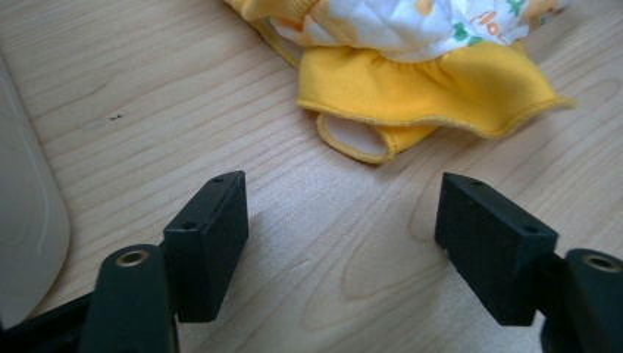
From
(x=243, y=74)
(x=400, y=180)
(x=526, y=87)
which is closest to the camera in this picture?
(x=526, y=87)

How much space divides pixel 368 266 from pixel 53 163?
120mm

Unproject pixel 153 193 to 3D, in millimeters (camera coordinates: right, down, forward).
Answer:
(-56, 6, 113)

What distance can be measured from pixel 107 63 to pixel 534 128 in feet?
0.610

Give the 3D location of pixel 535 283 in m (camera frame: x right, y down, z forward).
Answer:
(0.046, 0.022, 0.064)

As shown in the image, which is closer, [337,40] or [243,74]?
[337,40]

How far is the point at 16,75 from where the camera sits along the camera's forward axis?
0.457ft

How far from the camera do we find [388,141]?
4.33 inches

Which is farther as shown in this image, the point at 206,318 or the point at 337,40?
the point at 337,40

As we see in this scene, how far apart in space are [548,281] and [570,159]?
0.085 metres

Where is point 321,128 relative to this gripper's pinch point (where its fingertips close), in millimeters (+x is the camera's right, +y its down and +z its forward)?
(-7, -24, 7)

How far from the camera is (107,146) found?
12.2 cm

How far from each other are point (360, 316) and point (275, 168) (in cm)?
5.8

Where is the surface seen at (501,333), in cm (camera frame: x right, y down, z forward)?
(5.6, 4.6, 9.3)

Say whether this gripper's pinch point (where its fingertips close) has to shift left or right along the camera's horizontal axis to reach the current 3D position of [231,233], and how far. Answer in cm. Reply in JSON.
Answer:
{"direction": "left", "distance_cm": 3.0}

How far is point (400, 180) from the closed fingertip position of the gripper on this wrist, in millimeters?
23

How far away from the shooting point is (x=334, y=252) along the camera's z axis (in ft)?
0.340

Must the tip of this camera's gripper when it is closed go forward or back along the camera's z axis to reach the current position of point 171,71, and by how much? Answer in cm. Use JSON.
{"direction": "forward", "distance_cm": 2.9}

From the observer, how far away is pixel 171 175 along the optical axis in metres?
0.116

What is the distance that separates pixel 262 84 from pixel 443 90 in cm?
7.3

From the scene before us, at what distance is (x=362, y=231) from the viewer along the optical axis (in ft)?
0.351

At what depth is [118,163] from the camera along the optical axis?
0.388ft

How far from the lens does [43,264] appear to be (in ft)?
0.299

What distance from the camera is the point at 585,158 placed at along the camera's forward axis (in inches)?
4.79

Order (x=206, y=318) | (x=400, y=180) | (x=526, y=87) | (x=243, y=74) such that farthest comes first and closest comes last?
(x=243, y=74) > (x=400, y=180) > (x=526, y=87) > (x=206, y=318)

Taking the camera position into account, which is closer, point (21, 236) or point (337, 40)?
point (21, 236)

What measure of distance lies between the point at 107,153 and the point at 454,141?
13.4 cm
